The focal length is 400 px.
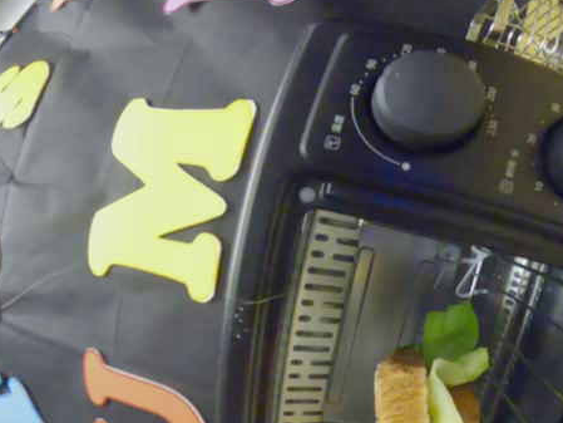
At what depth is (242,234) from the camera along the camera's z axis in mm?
148

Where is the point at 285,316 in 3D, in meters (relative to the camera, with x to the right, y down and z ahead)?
(0.001, 0.047, 0.155)

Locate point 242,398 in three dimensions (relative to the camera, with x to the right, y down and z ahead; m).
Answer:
(-0.020, 0.081, 0.144)

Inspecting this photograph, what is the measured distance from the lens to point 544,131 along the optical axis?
0.131 metres

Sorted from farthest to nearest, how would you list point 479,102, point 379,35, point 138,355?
point 138,355
point 379,35
point 479,102

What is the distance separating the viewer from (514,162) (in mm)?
132

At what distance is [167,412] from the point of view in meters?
0.633

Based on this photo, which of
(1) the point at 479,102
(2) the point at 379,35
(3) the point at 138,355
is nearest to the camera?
(1) the point at 479,102

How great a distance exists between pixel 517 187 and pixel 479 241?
0.093 feet

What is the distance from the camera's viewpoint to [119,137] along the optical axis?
763 mm

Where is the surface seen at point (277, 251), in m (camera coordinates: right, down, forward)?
(-0.001, 0.016, 0.148)

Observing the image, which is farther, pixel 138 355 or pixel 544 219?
pixel 138 355

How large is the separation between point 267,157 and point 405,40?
0.073 meters

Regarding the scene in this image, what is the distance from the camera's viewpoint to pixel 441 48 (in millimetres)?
139

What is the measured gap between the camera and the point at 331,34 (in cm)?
14.6

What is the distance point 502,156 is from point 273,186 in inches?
3.28

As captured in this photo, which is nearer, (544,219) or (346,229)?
(544,219)

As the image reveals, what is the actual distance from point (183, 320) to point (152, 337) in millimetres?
78

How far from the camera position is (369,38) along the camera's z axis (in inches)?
5.64

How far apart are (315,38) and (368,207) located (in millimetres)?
82

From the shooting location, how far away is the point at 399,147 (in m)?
0.137

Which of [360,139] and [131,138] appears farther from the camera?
[131,138]

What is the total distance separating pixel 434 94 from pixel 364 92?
1.06 inches
